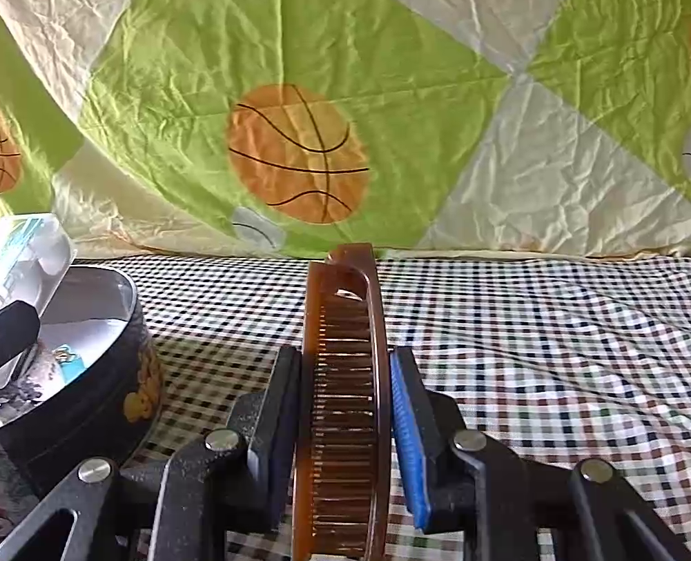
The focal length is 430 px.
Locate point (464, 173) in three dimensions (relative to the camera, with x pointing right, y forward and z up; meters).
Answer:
(0.126, 0.425, 0.111)

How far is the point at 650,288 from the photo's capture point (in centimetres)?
35.5

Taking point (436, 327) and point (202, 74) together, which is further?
point (202, 74)

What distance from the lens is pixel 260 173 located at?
451mm

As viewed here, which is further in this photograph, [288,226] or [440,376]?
[288,226]

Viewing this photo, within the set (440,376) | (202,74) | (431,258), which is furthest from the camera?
(431,258)

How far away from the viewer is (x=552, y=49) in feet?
1.156

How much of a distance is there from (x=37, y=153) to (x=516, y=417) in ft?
2.186

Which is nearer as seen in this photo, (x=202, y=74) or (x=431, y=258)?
(x=202, y=74)

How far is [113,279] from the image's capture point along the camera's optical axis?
33.1cm

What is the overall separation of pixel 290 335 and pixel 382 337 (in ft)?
0.793

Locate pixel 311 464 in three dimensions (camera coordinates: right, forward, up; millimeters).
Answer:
(-9, 102, -47)

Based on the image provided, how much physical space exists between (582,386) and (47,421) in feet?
1.054

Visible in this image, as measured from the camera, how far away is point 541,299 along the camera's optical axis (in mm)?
375

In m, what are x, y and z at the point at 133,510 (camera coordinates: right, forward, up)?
(-0.040, 0.066, -0.045)

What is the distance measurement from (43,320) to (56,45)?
0.368 meters

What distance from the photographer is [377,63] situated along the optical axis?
38.6 centimetres

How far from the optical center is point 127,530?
64 millimetres

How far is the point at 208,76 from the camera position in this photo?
0.410 metres

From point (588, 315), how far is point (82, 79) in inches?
25.04

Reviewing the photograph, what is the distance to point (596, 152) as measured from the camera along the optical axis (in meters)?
0.388

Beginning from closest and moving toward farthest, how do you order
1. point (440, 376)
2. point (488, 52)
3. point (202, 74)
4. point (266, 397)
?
point (266, 397), point (440, 376), point (488, 52), point (202, 74)

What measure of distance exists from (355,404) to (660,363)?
0.284 m
